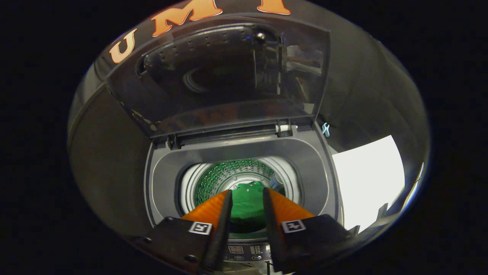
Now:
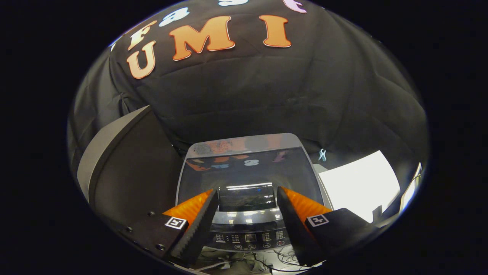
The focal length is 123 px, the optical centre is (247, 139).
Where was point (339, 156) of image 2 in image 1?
[343, 132]
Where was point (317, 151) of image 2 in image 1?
[320, 125]
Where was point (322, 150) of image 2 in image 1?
[326, 124]
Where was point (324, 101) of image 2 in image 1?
[329, 71]
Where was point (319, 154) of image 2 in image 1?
[322, 128]
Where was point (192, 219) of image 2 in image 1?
on the gripper
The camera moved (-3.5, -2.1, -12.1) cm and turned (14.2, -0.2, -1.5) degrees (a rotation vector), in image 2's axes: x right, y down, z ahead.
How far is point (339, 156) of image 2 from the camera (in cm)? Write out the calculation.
In image 1: (343, 132)
Lens distortion: too large to triangulate
Estimated depth ~ 103.2 cm
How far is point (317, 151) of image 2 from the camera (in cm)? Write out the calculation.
In image 1: (320, 125)
Lens distortion: too large to triangulate
Estimated depth ~ 116.4 cm
